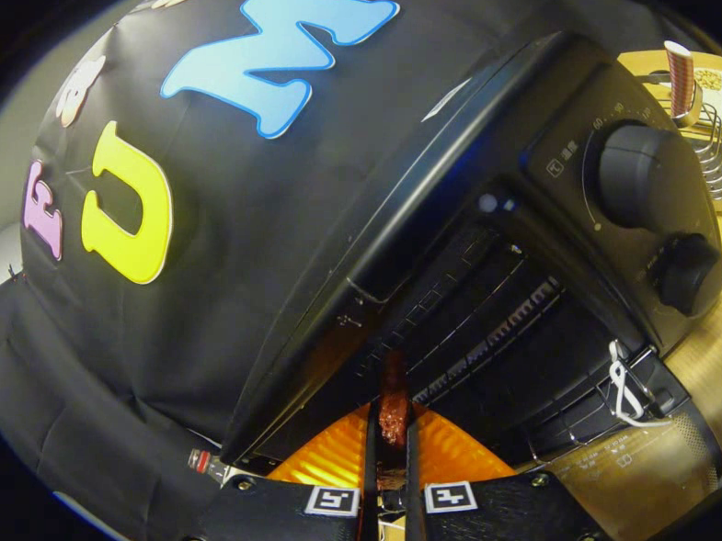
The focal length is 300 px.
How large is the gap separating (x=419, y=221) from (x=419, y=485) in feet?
0.284

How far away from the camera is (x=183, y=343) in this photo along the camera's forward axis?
22.45 inches

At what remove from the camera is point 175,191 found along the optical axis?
1.391 ft

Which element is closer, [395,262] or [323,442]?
[395,262]

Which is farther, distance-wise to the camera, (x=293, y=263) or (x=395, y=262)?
(x=293, y=263)

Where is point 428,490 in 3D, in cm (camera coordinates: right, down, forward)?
(1.7, 6.8, 5.8)

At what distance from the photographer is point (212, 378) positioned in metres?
0.599

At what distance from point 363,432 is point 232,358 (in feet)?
1.906

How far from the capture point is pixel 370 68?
327 mm

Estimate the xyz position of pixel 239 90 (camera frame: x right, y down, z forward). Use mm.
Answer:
(-194, -316, 348)

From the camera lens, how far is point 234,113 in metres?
0.366

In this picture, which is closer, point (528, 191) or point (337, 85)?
point (528, 191)

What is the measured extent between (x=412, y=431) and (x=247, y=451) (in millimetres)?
117

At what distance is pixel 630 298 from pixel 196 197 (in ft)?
1.776

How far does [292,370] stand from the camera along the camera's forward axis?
92 millimetres

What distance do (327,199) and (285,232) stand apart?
3.58 inches

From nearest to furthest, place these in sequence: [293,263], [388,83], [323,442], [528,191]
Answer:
[528,191], [323,442], [388,83], [293,263]

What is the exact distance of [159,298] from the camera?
0.531 metres

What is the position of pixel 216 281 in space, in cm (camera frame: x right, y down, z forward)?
(-26.9, 2.1, 50.1)

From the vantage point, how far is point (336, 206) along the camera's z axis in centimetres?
42.7

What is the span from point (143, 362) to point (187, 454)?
1.189ft

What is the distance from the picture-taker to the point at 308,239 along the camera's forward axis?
17.92 inches

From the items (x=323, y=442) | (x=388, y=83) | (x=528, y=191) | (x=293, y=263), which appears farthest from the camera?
(x=293, y=263)
